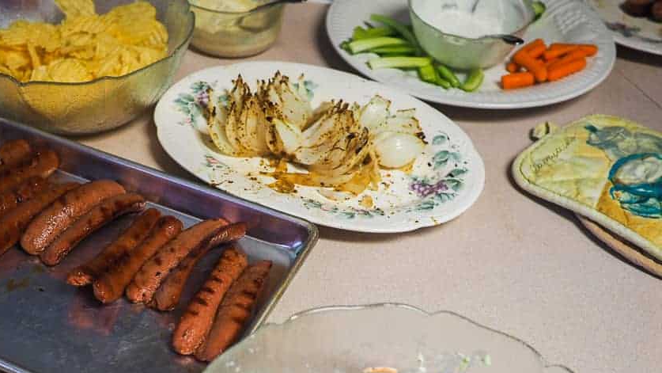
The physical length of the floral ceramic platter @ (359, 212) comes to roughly 0.33 m.
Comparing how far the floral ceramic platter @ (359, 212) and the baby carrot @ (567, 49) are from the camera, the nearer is the floral ceramic platter.
